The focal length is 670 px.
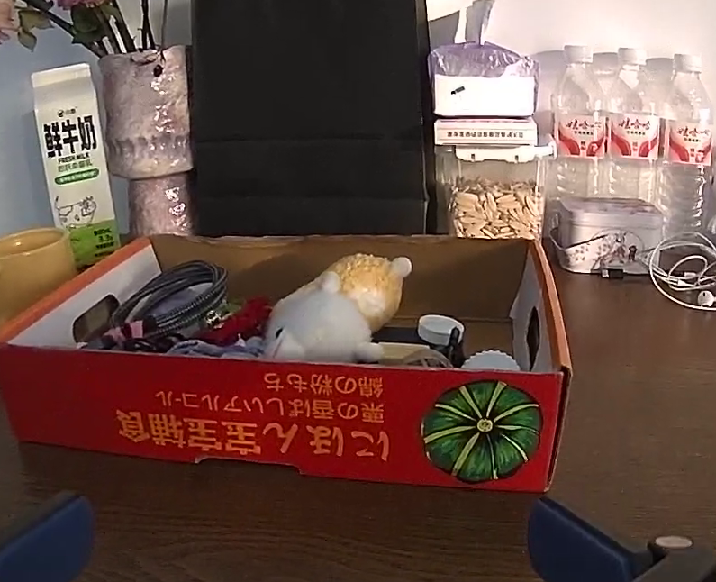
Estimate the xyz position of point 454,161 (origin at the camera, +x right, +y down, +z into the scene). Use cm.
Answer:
(9.7, -12.9, 65.9)

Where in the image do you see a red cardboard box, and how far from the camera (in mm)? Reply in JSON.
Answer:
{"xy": [283, 425], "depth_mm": 336}

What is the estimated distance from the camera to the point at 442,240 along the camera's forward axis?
20.42 inches

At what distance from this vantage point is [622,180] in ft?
2.305

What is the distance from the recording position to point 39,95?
2.196ft

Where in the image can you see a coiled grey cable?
(176, 291)

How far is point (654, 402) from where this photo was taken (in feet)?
1.338

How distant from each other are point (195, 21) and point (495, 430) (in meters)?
0.566

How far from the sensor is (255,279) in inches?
22.05

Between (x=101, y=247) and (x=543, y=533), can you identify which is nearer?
(x=543, y=533)

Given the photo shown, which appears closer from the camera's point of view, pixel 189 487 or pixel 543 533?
pixel 543 533

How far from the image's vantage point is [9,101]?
2.867ft

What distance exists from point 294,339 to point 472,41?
0.404 meters

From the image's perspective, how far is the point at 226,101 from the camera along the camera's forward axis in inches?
27.58

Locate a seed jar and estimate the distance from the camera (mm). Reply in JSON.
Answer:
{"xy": [493, 204], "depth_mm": 666}

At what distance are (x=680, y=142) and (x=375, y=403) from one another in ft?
1.763

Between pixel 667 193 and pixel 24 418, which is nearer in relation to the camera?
pixel 24 418

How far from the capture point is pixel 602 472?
34.2 cm

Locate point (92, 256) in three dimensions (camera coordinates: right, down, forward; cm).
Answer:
(-30.7, -4.3, 73.6)

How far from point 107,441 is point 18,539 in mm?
289
